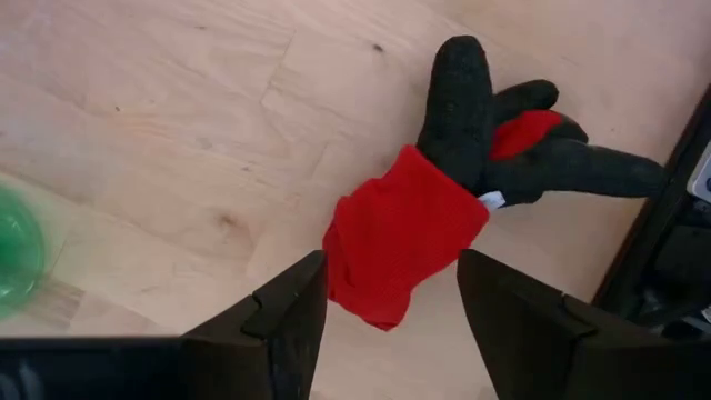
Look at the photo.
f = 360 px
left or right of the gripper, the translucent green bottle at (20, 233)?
left

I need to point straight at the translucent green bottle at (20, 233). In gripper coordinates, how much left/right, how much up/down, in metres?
left by 0.205, down by 0.033

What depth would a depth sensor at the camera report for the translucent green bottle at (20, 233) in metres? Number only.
0.205

